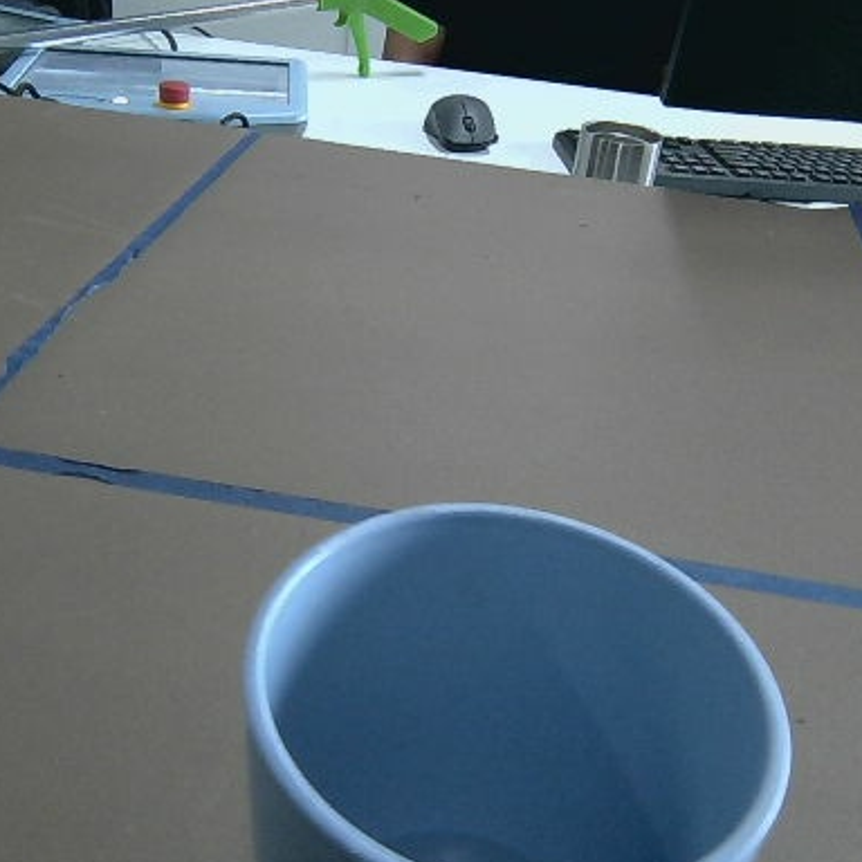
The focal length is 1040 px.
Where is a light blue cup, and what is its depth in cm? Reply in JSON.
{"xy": [519, 737], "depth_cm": 20.3}
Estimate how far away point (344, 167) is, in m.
0.67
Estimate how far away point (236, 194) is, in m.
0.61
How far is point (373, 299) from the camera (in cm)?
50.2
